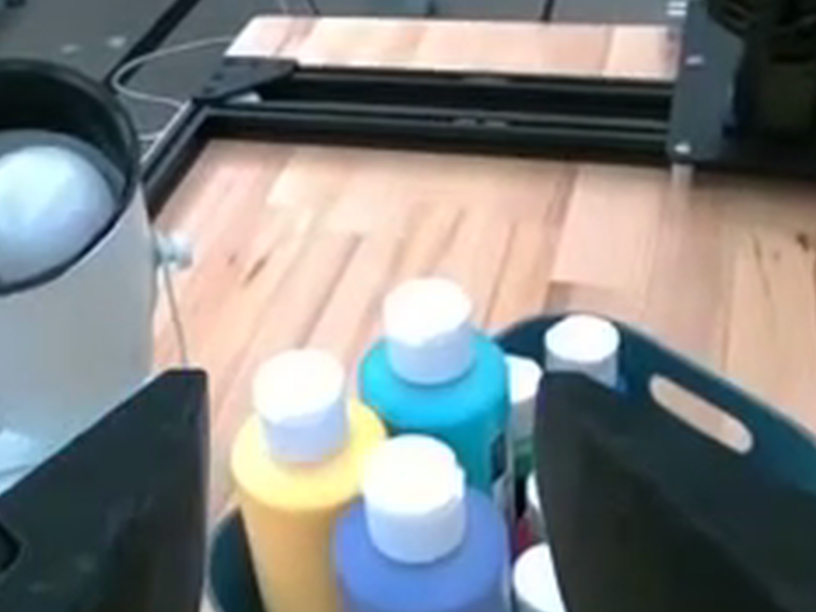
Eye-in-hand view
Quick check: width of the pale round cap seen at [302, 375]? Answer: 2.7 cm
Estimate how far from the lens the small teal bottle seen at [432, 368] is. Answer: 35.2 cm
